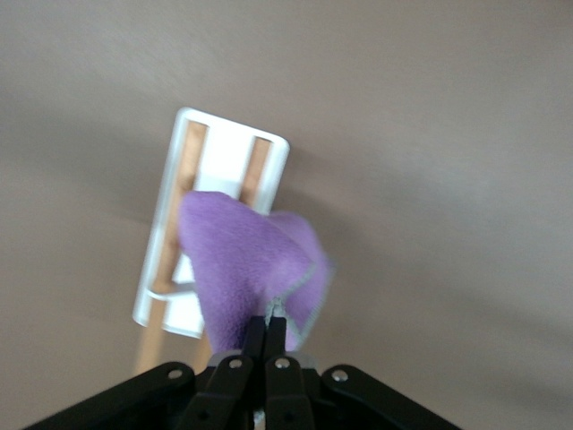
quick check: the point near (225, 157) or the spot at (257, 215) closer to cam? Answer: spot at (257, 215)
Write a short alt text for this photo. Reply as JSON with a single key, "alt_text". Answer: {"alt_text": "A black gripper at a purple cloth, in front of a white object with wooden strips, on a plain grey-brown background"}
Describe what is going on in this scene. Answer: A black gripper is at the bottom of the view, with a purple cloth at its tips. Behind the cloth is a white rectangular object with rounded corners and two light wooden strips running along it. The background is a plain, blurry grey-brown surface.
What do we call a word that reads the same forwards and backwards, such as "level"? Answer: It is called a palindrome.
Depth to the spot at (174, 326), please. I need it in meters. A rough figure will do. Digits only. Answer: 0.39
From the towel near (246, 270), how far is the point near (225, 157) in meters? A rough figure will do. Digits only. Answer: 0.19
